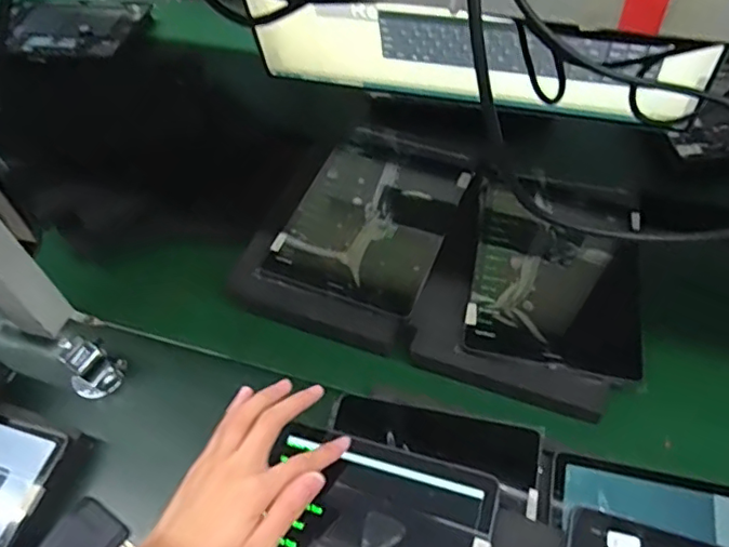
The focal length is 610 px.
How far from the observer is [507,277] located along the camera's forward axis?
60.4cm

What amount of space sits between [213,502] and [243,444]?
3.7 cm

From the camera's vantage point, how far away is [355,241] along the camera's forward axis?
63.8 cm

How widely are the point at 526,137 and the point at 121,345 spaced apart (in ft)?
1.699

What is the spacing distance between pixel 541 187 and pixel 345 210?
0.219m

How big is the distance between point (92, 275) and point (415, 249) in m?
0.356

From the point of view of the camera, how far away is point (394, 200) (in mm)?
667

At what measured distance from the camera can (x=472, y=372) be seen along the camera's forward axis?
55.7 centimetres

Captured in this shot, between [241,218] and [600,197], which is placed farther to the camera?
[241,218]

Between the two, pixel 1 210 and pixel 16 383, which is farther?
pixel 16 383

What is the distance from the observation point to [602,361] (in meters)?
0.555

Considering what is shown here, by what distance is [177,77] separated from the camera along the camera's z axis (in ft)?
2.331

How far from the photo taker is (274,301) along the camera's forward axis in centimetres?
60.2

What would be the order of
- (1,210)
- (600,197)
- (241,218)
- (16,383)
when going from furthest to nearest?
(241,218)
(600,197)
(16,383)
(1,210)

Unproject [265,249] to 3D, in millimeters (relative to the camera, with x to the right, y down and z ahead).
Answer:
(-102, -25, 632)

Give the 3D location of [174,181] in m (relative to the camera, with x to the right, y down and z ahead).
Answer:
(-0.226, -0.110, 0.731)

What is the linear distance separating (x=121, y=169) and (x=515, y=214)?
1.421ft

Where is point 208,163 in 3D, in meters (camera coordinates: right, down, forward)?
(-0.192, -0.135, 0.756)

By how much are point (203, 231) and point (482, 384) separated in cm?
40.5

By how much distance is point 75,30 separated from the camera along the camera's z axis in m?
0.959

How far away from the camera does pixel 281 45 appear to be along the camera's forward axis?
0.685 meters

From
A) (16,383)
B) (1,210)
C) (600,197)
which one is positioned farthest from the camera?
(600,197)
